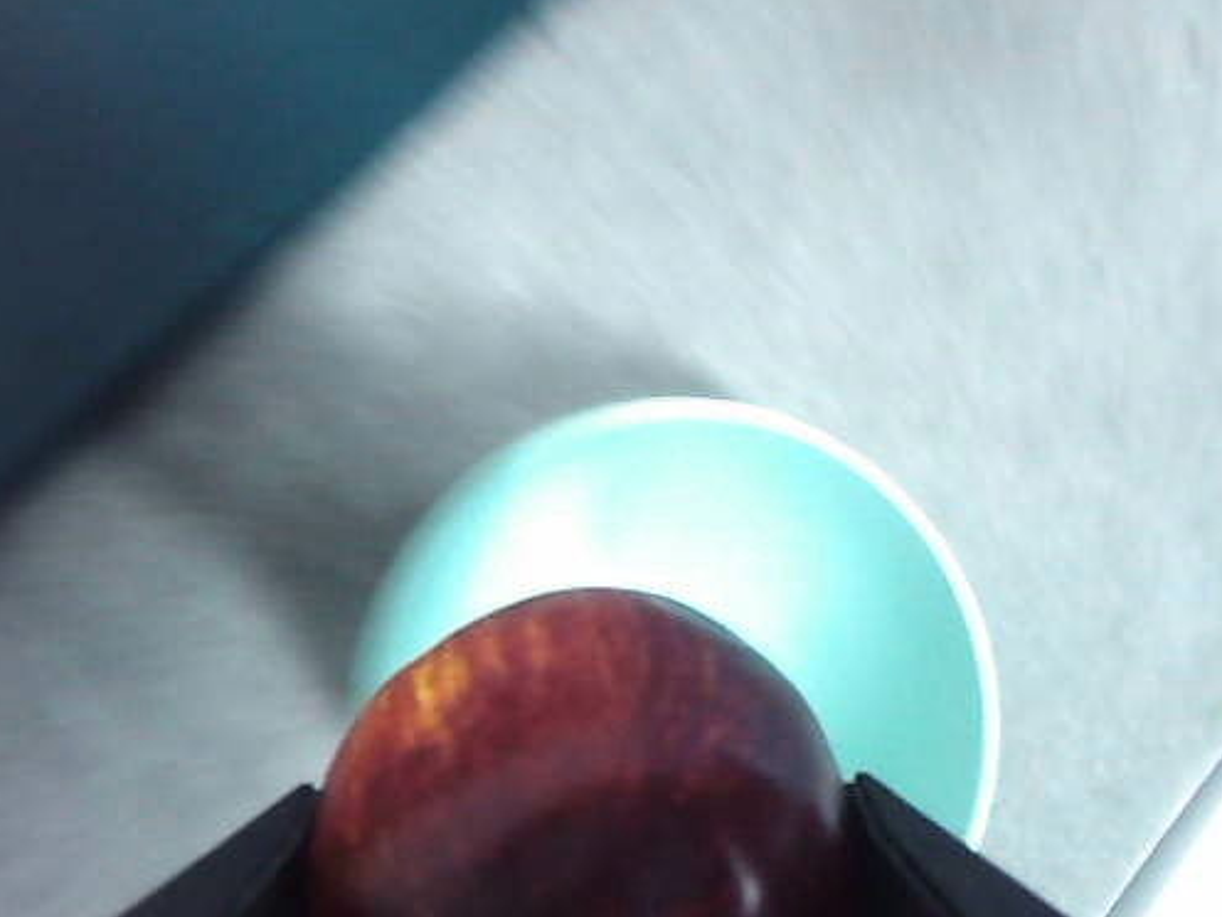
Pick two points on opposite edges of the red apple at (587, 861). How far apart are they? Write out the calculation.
Physical span ≈ 5.2 cm
Opposite edges: (309, 861), (856, 861)
Span in pixels = 856 - 309 = 547 px
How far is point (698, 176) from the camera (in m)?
0.278
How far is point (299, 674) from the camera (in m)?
0.249
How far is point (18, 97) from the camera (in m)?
0.248
